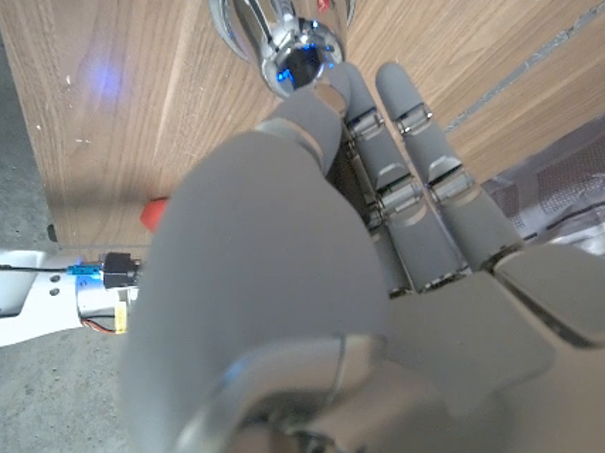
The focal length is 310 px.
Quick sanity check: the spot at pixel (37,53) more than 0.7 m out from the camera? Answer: No.
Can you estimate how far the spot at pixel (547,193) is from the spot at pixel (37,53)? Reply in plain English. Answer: Straight-line distance, the spot at pixel (37,53) to the spot at pixel (547,193): 0.685 m.
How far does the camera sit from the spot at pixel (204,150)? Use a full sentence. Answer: The distance from the camera to the spot at pixel (204,150) comes out to 0.421 m.
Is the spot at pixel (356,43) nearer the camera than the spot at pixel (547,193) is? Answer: Yes.
